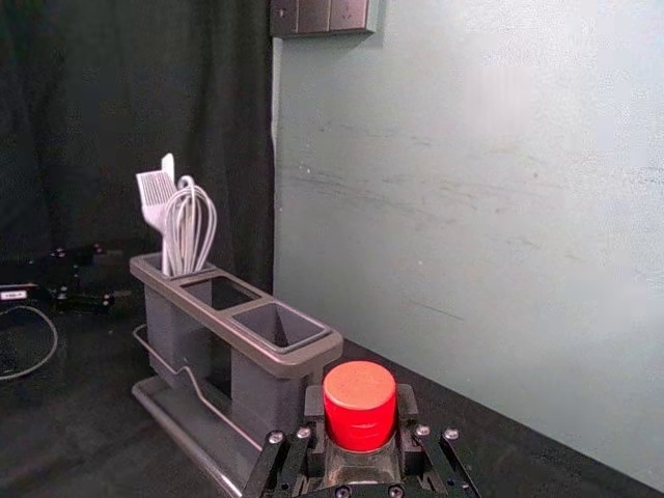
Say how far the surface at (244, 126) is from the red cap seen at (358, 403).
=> It's about 0.931 m.
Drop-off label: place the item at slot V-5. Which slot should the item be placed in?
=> The item should go in slot V-5.
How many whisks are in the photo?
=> One whisk.
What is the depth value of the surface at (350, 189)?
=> Its depth is about 0.909 m.
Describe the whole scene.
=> A dark grey utensil holder stands on a black surface, with white or pale utensils in its far compartment. An object with a red cap sits between the gripper's jaws in front. Behind are a black curtain and a pale, scuffed wall with a dark switch or socket panel at the top.
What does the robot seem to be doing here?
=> The gripper seems to be holding a container with a red top near a utensil holder, perhaps to place it in one of the compartments.
